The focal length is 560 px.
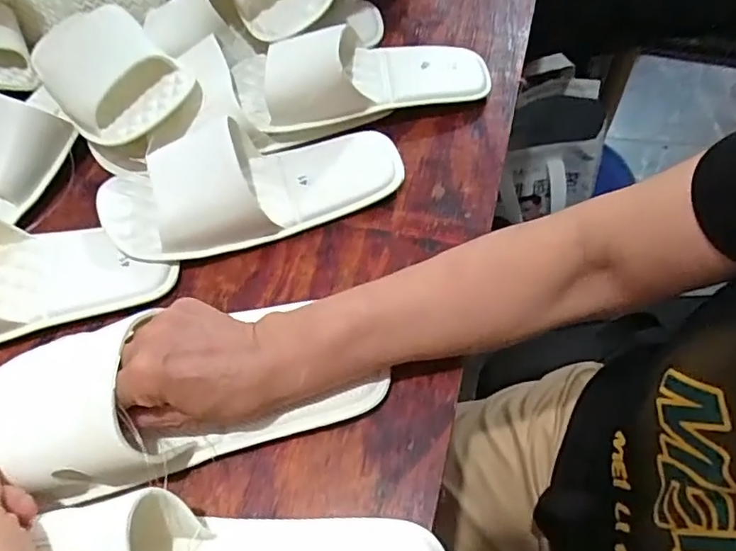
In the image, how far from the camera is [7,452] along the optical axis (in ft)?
1.052

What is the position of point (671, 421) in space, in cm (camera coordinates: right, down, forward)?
(14.6, 7.0, 27.1)

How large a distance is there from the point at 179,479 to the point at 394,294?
0.571 ft

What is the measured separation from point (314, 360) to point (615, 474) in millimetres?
184

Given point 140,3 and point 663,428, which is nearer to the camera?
point 663,428

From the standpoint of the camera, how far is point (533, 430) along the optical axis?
0.491m

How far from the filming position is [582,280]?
1.096 feet

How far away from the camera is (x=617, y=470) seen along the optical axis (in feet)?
1.054

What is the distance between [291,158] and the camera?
1.536ft

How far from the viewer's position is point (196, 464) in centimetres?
34.6

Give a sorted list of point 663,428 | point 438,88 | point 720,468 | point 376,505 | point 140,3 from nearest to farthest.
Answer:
point 720,468 < point 663,428 < point 376,505 < point 438,88 < point 140,3

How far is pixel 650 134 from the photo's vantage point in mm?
1401

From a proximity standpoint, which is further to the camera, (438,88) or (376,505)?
(438,88)

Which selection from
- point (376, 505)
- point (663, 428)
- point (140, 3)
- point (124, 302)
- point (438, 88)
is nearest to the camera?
point (663, 428)

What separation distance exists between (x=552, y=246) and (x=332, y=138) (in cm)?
23.3

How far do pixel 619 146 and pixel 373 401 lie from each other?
125.2 centimetres

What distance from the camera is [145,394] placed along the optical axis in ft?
1.000

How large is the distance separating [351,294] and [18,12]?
523mm

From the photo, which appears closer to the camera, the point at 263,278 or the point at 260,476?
the point at 260,476

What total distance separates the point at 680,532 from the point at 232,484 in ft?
0.795

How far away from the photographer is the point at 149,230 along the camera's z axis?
426 millimetres

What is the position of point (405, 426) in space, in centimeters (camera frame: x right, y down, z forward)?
(2.3, 9.5, 35.2)

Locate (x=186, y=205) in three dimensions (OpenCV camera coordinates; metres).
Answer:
(-0.136, -0.053, 0.420)
